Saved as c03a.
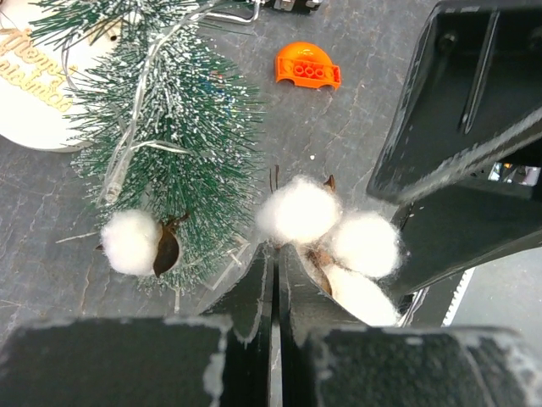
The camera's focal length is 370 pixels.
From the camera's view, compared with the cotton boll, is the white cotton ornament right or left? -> left
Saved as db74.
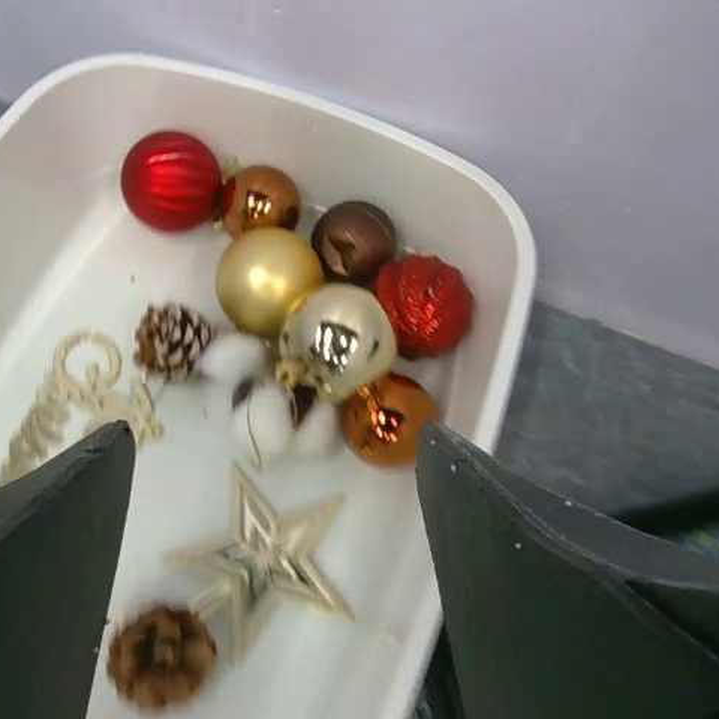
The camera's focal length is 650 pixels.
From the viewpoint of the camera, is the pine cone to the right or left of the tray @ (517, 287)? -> left
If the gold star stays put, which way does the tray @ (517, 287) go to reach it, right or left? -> left
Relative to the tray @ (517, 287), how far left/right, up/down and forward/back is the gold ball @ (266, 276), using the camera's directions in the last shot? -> left: 114 mm, up: 9 mm, forward: 31 mm
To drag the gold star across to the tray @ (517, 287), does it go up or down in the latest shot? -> up
